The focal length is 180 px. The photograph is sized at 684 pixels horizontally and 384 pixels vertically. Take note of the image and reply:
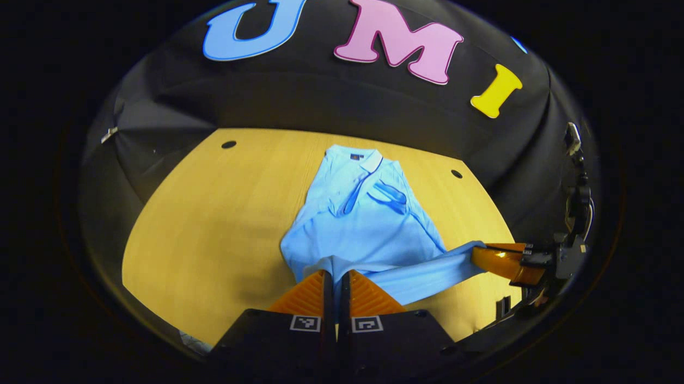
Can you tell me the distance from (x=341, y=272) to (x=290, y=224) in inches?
8.16

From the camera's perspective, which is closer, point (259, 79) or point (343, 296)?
point (343, 296)

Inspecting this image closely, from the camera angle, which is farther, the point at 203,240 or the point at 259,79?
the point at 259,79

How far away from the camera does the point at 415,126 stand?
1.745 ft

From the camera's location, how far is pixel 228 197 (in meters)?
0.33

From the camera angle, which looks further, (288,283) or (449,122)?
(449,122)

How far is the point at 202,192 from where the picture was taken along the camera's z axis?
32.0 centimetres

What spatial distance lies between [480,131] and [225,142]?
3.096ft

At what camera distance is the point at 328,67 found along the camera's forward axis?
1.157 ft

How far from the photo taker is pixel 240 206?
31.8 cm

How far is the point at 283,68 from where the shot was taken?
341 millimetres

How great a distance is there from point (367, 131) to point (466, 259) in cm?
53.6

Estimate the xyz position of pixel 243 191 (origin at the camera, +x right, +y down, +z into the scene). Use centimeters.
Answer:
(-21.8, -0.3, 34.8)

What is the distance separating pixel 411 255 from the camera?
0.29 m

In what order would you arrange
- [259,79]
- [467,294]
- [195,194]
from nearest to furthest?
[467,294] < [195,194] < [259,79]

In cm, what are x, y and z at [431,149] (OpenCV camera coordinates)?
(35.2, -19.4, 61.8)

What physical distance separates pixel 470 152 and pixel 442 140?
0.602 ft

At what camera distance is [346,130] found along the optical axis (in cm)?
57.4

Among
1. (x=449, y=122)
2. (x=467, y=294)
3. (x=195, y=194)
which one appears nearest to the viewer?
(x=467, y=294)

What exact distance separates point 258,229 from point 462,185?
610mm

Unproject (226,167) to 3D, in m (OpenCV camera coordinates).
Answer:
(-0.309, -0.074, 0.394)

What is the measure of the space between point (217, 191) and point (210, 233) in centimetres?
12.3

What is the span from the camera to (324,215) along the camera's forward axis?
1.096ft
